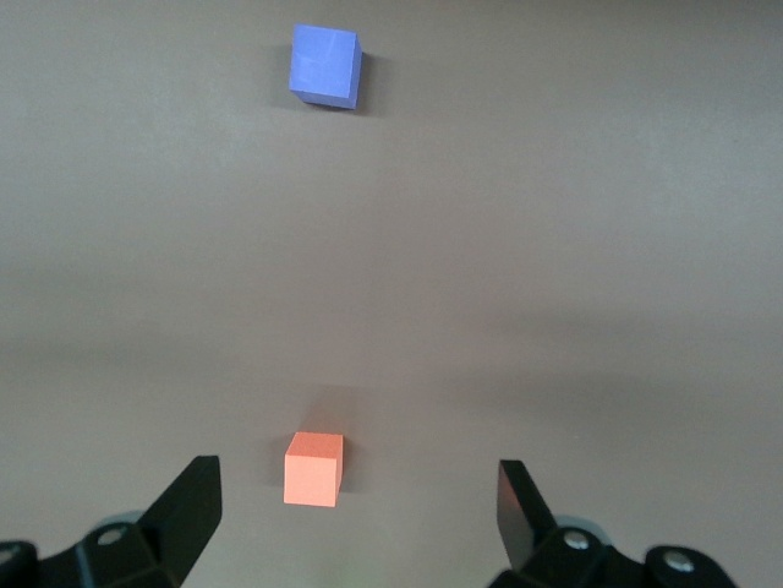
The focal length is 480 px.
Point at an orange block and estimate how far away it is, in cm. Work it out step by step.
Pixel: (312, 468)
Opposite edges: (310, 504), (316, 432)
Apparent size = sqrt((316 - 310)^2 + (504 - 432)^2) = 72 px
Real size ≈ 8.3 cm
Distance from the camera = focal length * real size / apparent size = 480 * 8.3 / 72 = 55.3 cm
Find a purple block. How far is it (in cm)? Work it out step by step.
Pixel: (324, 67)
Opposite edges: (321, 104), (329, 29)
Apparent size = sqrt((329 - 321)^2 + (104 - 29)^2) = 75 px
Real size ≈ 6.9 cm
Distance from the camera = focal length * real size / apparent size = 480 * 6.9 / 75 = 44.2 cm
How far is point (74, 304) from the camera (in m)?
0.567
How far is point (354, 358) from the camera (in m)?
0.575
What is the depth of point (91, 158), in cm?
53.1
